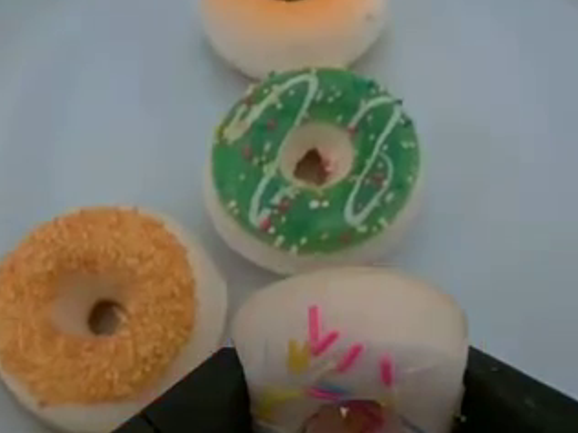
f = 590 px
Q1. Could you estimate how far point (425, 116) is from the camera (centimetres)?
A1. Roughly 14.9 centimetres

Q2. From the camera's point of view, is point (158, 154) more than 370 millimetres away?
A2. No

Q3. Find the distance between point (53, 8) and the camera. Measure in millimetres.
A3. Roughly 164 millimetres

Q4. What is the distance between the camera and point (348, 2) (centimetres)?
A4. Roughly 14.2 centimetres

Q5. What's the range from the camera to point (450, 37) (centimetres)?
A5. Roughly 15.8 centimetres

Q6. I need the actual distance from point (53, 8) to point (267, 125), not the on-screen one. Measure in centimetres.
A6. Roughly 7.6 centimetres

